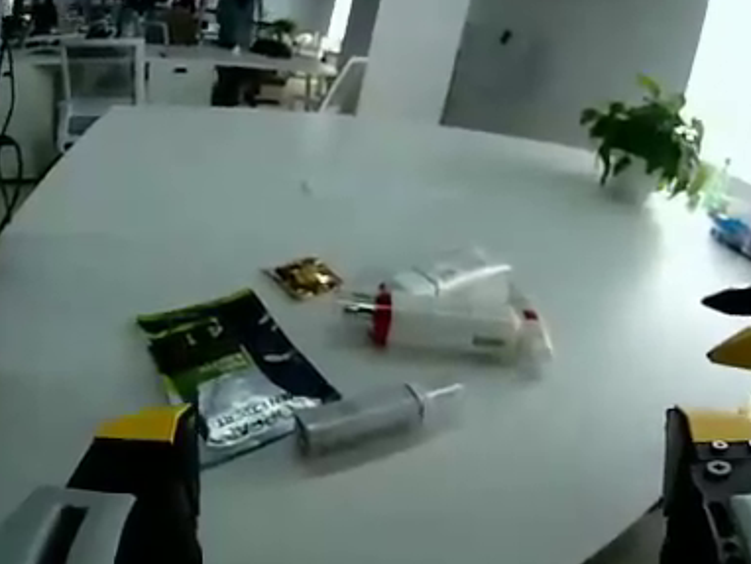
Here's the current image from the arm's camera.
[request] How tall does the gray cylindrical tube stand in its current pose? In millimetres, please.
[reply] 28 mm.
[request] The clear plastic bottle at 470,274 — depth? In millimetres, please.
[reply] 465 mm.
